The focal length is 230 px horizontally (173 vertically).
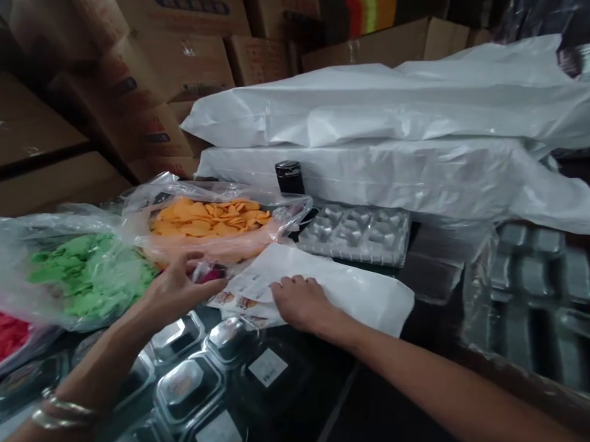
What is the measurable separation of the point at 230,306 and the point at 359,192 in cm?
42.9

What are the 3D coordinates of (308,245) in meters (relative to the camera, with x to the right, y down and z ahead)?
(0.030, 0.070, 0.515)

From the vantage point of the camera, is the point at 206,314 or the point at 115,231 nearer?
the point at 206,314

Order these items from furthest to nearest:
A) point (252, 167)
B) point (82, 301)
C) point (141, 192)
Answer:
1. point (252, 167)
2. point (141, 192)
3. point (82, 301)

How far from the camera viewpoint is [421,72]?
0.556 meters

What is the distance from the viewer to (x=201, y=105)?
68.1 centimetres

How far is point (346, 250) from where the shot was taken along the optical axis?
47.9 centimetres

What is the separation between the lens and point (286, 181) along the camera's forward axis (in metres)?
0.584

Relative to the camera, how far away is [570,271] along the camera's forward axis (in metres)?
0.855

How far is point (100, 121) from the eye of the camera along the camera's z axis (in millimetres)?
951

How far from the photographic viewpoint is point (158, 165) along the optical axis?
3.254 feet

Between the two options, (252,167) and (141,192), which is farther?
(252,167)

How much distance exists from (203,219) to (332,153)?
41.8 cm

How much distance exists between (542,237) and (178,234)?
1.262 meters

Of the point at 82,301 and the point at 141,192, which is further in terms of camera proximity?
the point at 141,192

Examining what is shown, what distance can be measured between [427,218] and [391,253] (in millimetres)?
198

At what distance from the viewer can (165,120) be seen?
791mm

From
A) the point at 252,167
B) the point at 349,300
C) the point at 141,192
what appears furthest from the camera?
the point at 252,167

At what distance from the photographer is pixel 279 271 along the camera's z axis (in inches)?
18.58

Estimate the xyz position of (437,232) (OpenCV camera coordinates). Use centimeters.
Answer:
(35.0, 3.6, 58.9)

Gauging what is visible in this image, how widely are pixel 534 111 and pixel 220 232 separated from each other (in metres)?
0.657

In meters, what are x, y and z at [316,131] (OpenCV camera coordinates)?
(0.051, -0.283, 0.540)

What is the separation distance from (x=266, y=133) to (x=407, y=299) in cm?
57.5
